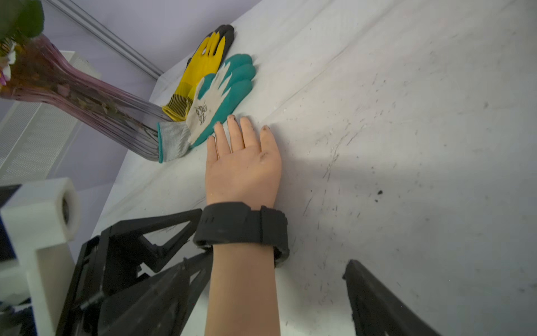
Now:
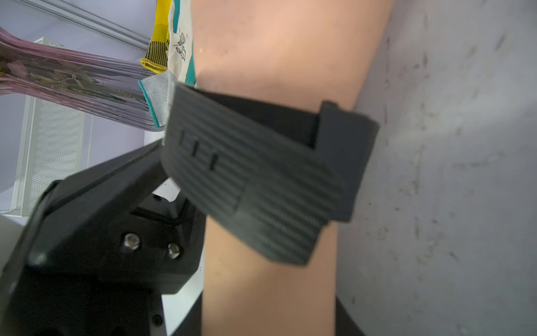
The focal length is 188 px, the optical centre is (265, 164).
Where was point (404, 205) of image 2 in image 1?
[319, 274]
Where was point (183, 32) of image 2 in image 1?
[207, 105]
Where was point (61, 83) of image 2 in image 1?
[91, 107]
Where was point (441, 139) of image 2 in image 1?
[336, 247]
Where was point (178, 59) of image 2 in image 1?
[195, 119]
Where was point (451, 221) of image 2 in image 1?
[334, 285]
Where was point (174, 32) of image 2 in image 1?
[198, 99]
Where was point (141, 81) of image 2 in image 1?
[159, 124]
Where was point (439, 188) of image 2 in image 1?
[333, 269]
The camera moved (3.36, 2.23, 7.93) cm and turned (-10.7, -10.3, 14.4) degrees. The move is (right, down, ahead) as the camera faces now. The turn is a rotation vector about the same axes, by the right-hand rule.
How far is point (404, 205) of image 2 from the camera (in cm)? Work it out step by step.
Same point in image 1: (319, 274)
Lens distortion: small, but non-square pixels can throw off triangulation
Estimated depth ≈ 7.2 cm
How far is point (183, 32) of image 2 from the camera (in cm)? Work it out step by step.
Same point in image 1: (207, 105)
Lens distortion: small, but non-square pixels can throw off triangulation
Estimated depth ≈ 24.2 cm
